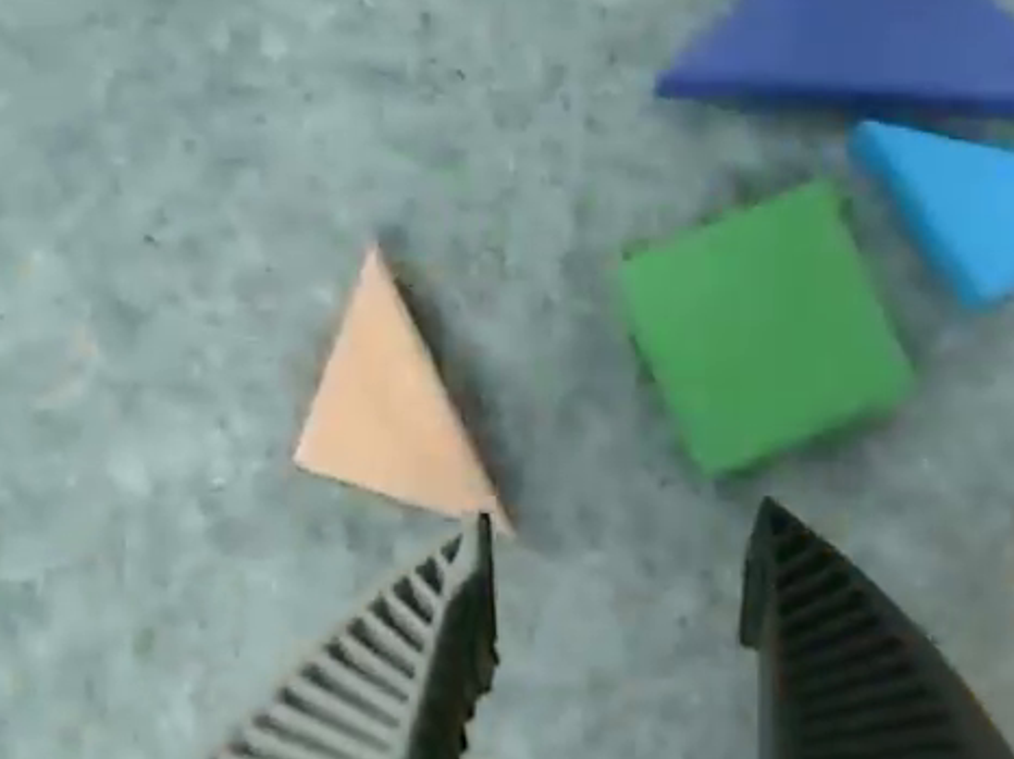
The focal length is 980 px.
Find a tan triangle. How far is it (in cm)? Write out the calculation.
Pixel: (386, 416)
Opposite edges: (294, 457), (442, 386)
Size in the image = √((442 - 294)² + (457 - 386)²) = 164 px
Actual size ≈ 2.4 cm
Distance = focal length × actual size / size in the image = 980 × 2.4 / 164 = 14.3 cm
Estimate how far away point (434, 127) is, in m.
0.155
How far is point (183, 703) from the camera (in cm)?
15.0
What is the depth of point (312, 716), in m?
0.092
